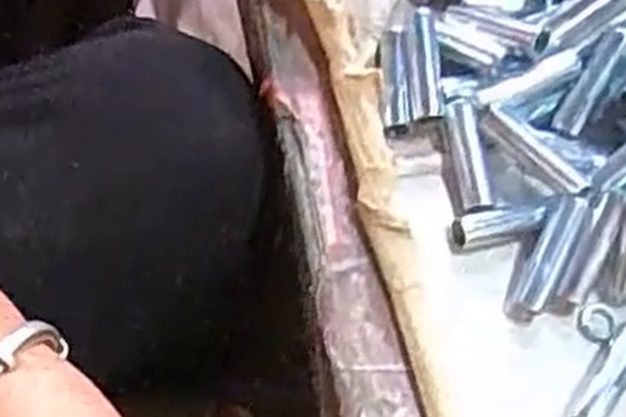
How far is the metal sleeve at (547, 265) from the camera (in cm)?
34.0
